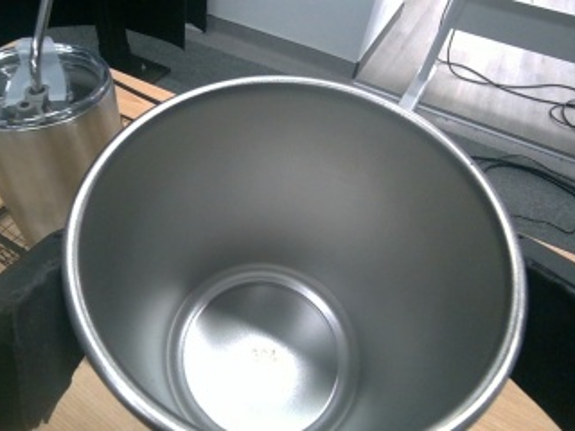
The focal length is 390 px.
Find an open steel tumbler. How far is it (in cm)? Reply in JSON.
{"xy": [288, 270], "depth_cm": 12.2}
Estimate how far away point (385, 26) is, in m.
1.917
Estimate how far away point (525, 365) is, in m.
0.074
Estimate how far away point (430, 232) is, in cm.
8.7
